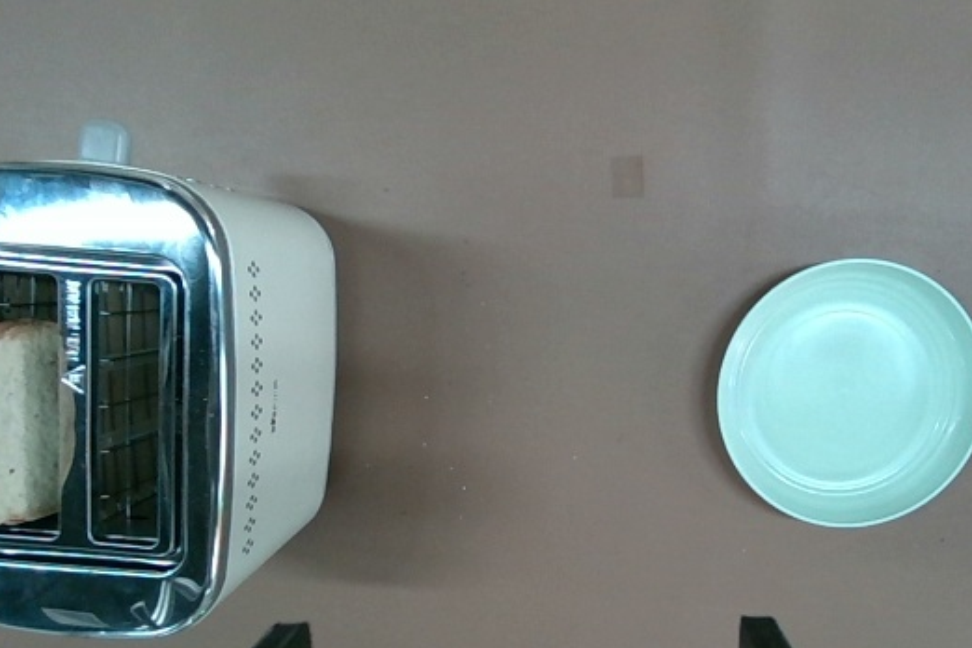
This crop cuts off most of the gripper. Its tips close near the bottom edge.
Is the mint-green plate at 853,375 at a distance of less than 27 inches from the tips of the gripper fingers? Return JSON.
Answer:
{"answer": true}
Alignment to the toaster at 187,291, two components please: lateral and vertical. [inches] Return JSON. Positive means right and up.
Answer:
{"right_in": -7.2, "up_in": 3.2}
how much further forward from the gripper tips to the toaster at 187,291
[inches] Return JSON.
Answer:
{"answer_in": 7.9}
